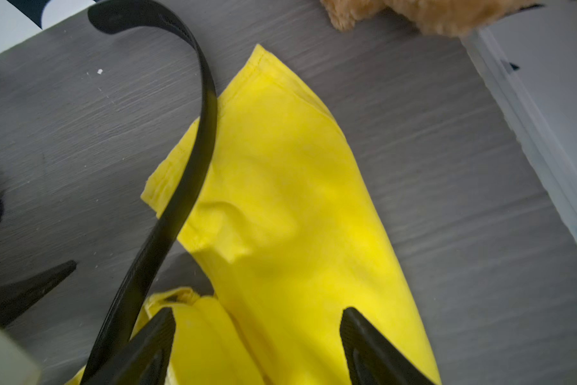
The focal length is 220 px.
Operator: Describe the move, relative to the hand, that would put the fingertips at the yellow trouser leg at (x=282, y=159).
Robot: right 0.7 inches / up 0.8 inches / forward 5.7 inches
